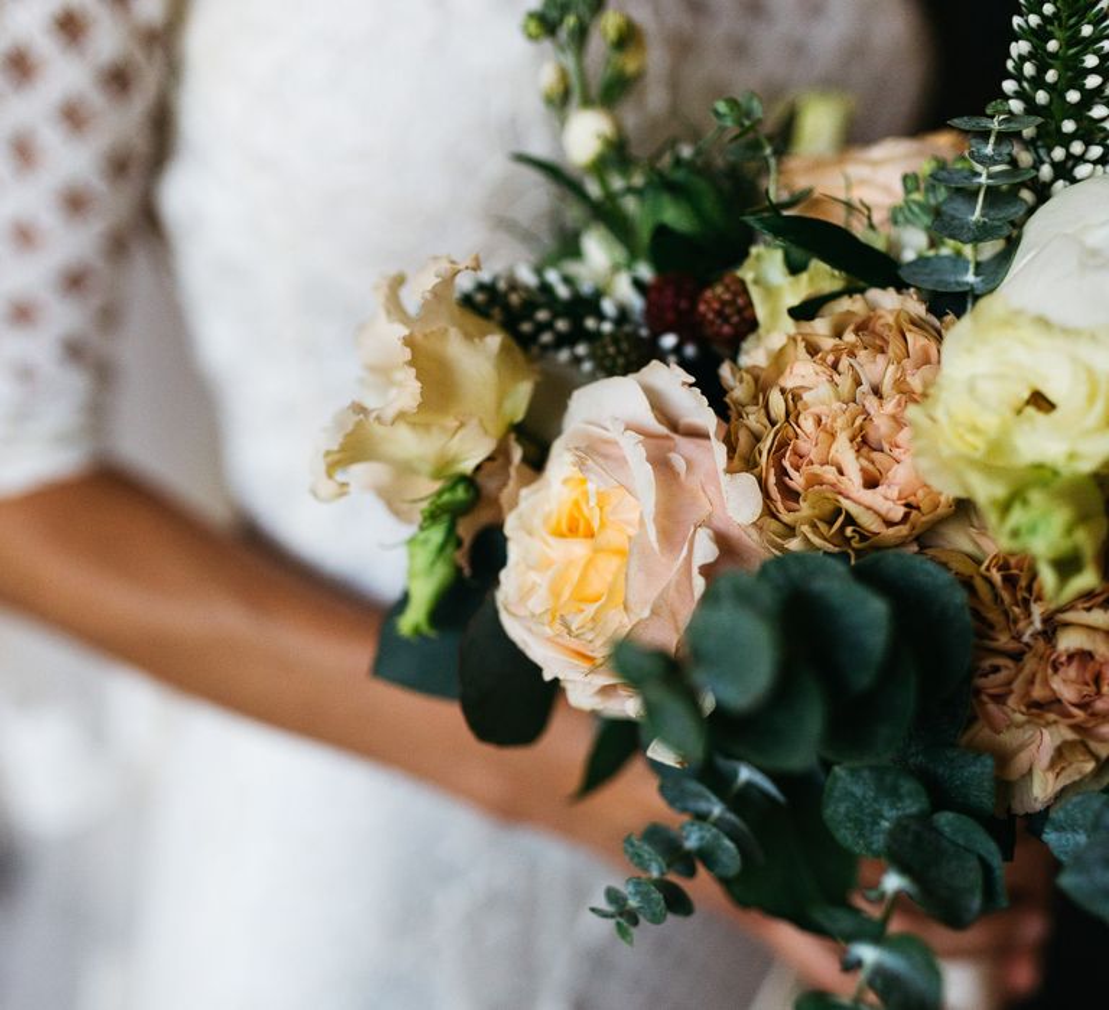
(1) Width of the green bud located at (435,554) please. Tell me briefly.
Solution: Approximately 1.4 cm.
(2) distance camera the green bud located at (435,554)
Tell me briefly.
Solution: Depth: 44.1 cm.
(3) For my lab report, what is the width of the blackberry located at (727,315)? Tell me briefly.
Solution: About 1.5 cm.
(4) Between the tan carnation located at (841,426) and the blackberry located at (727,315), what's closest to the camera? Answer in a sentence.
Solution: That would be the tan carnation.
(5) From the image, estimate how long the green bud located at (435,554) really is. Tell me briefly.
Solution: 4.4 cm, roughly.
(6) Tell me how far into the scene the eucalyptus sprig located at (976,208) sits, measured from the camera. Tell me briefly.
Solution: Somewhere near 38.1 cm.
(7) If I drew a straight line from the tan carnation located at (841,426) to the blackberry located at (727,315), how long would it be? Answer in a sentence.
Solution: They're about 7.2 cm apart.
